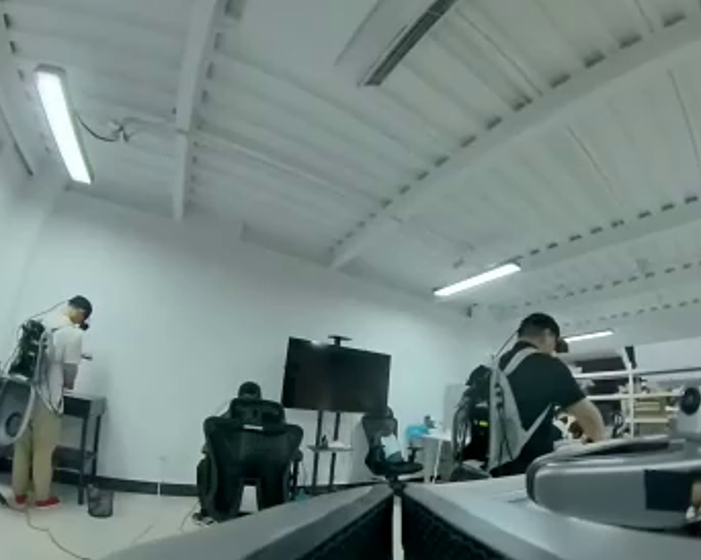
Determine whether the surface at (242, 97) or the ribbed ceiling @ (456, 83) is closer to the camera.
ribbed ceiling @ (456, 83)
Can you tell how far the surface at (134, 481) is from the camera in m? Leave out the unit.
2.26
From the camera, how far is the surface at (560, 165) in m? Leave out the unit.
2.04
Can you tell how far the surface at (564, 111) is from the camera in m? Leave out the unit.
1.47
